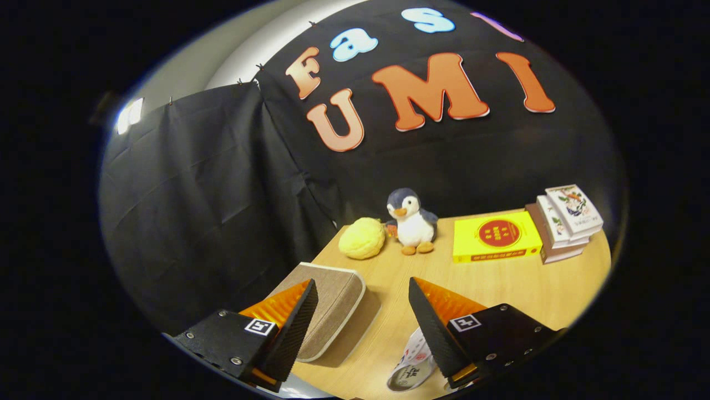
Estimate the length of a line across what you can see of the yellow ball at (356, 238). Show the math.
Actual span ≈ 15.4 cm
Endpoints: (340, 238), (385, 238)
Span in the image = 385 − 340 = 45 px
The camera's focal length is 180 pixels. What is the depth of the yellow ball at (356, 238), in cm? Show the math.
Distance from the camera = focal length × actual span ÷ span in the image = 180 × 15.4 ÷ 45 = 61.6 cm
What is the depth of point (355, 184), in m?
0.918
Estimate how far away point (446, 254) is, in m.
0.485
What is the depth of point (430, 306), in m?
0.092
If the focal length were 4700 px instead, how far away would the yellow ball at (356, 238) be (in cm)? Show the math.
Distance from the camera = focal length × actual span ÷ span in the image = 4700 × 15.4 ÷ 45 = 1608.4 cm
